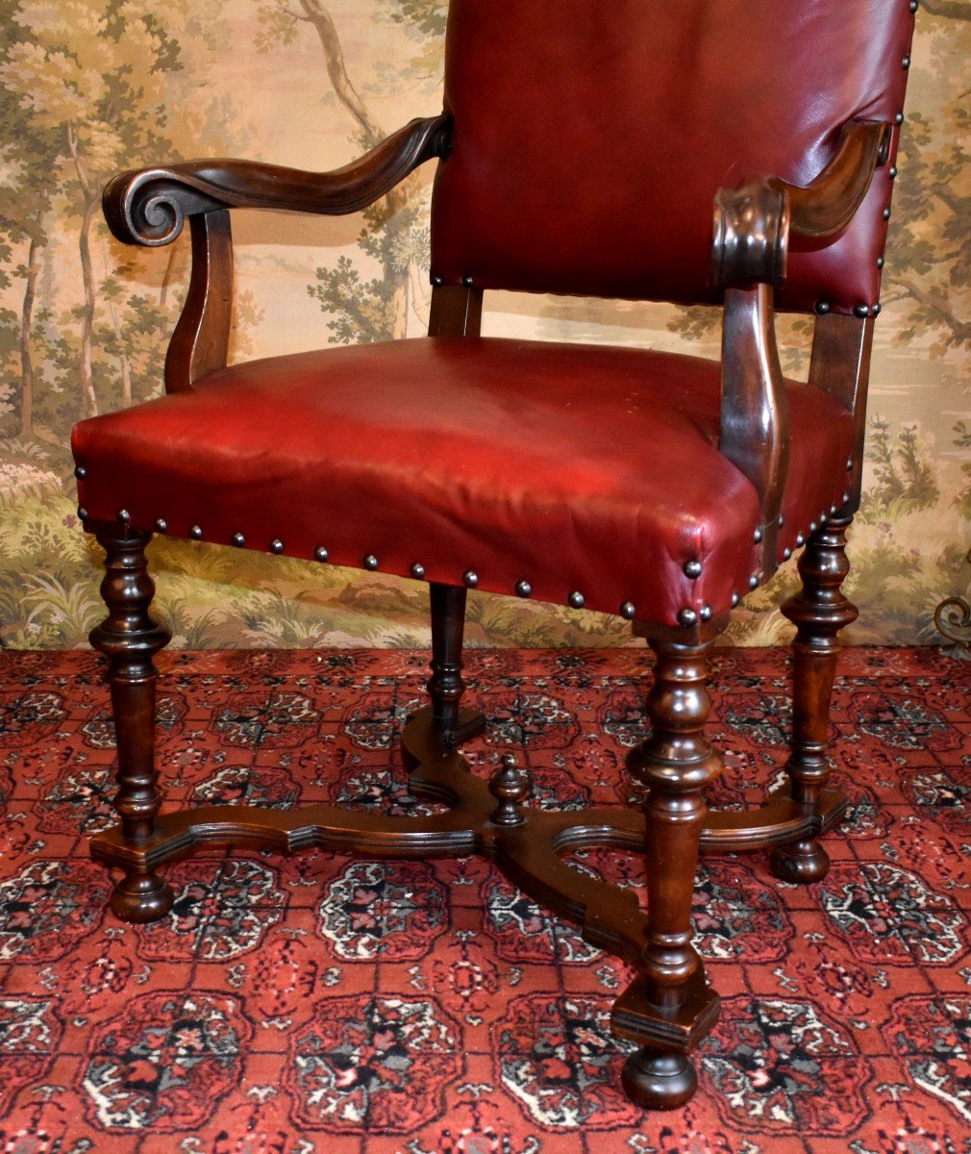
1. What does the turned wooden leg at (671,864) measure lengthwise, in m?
0.369
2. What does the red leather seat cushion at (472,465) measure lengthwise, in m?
0.625
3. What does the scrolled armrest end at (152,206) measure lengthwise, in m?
0.100
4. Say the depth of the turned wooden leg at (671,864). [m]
1.652
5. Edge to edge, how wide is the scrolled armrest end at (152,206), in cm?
6.8
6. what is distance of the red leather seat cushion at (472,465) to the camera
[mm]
1622
